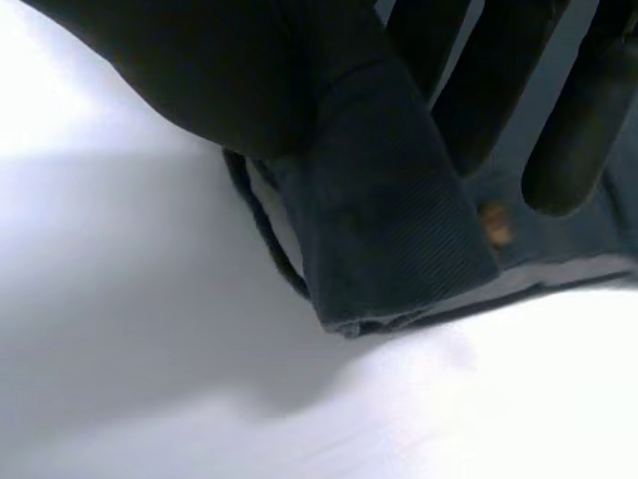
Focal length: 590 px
Taking pixel x=272, y=478 as the closer one, how much farther is pixel x=486, y=340? Use centimetres. Round it. Format: JSON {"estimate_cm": 5}
What is the depth value of pixel x=303, y=427? Use centimetres. Round it. Format: JSON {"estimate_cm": 16}
If I'm looking through this camera, how far away is pixel x=483, y=449? Use centimetres. Round it. Format: JSON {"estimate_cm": 19}
What's the depth to pixel x=367, y=358? Use centimetres. Round it. Format: JSON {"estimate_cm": 18}
Between pixel x=486, y=340 and pixel x=483, y=449, how far is it? Use centimetres. Round it. Format: JSON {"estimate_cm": 4}
What's the distance from my viewpoint to pixel x=444, y=467? Use centimetres. Round it. Format: JSON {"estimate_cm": 18}
Estimate depth: pixel x=518, y=394. Use centimetres. Round it. Format: JSON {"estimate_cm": 20}
